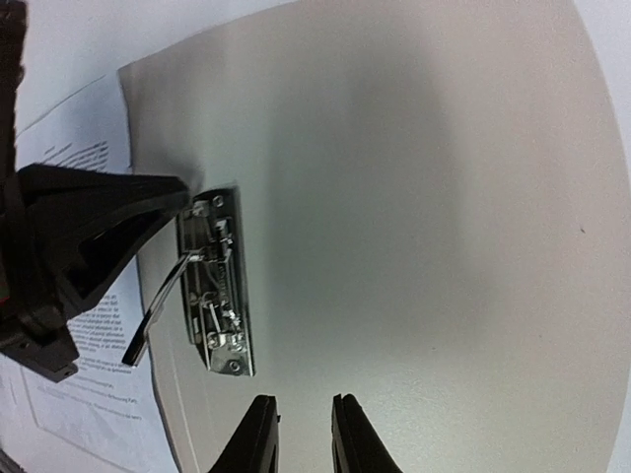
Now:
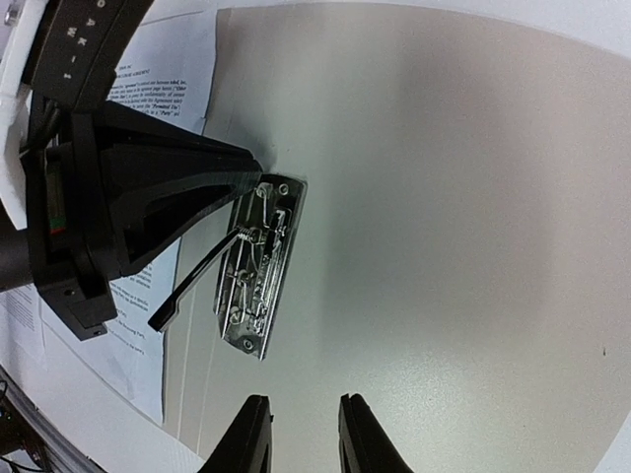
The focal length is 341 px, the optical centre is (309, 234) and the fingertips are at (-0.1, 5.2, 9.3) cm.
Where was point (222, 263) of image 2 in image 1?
[183, 293]
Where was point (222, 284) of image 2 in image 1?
[190, 314]
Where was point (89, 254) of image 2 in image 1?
[32, 315]
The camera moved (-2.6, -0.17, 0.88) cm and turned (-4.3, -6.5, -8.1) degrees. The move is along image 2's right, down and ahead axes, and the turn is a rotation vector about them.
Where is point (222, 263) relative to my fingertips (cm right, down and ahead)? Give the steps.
Match in image 1: (183, 293)
Lens distortion: too large to triangulate
Depth by eye ≈ 18.8 cm
Right of the camera = (x − centre x) × depth / focal length = (222 − 309) × 18.8 / 341 = -4.8 cm
Down from the camera = (y − centre y) × depth / focal length = (263 − 234) × 18.8 / 341 = 1.6 cm
Offset = (right, down, depth) − fingertips = (-4.8, 1.6, 18.8) − (-0.1, 5.2, 9.3) = (-4.7, -3.6, 9.5) cm
Between the fingers? no
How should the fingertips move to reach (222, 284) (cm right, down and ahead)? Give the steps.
Match in image 1: (190, 314)
Lens distortion: too large to triangulate
Depth by eye ≈ 18.9 cm
Right of the camera ≈ -5.0 cm
Down from the camera ≈ 2.8 cm
Offset = (right, down, depth) − fingertips = (-5.0, 2.8, 18.9) − (-0.1, 5.2, 9.3) = (-4.9, -2.4, 9.6) cm
Between the fingers? no
